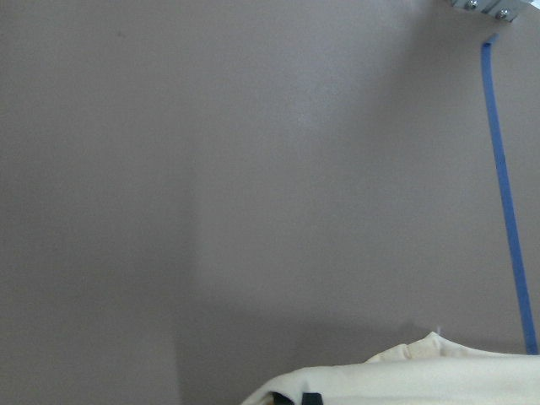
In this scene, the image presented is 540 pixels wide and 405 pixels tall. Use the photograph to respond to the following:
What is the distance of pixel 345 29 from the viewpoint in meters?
0.292

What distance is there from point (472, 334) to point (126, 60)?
10.87 inches

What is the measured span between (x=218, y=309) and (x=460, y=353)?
15.3 cm

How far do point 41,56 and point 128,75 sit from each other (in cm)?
4.8

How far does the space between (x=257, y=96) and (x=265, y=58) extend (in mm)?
30

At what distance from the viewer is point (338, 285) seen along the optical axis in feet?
0.772

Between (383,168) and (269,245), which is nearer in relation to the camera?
(269,245)

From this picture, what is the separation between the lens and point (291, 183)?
0.245 metres

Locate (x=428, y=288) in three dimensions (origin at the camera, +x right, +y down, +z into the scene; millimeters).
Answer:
(101, 54, 251)

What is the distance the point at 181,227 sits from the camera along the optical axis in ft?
0.719

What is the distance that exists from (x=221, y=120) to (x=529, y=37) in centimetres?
30.0

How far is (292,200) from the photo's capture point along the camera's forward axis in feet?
0.795

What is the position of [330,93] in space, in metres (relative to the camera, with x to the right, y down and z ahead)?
(0.042, -0.077, 0.272)

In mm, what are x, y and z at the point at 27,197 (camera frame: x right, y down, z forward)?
(-125, -4, 201)

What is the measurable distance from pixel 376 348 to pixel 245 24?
8.87 inches

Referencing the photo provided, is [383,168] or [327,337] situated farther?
[383,168]

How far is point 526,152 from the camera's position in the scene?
1.014ft

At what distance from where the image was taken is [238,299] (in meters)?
0.217

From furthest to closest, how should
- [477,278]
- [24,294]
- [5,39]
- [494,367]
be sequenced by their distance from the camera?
[477,278] → [494,367] → [5,39] → [24,294]

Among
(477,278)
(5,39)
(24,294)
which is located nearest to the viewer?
(24,294)

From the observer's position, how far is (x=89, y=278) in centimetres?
19.9

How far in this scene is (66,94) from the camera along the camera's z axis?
0.221 meters

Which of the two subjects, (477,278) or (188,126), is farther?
(477,278)
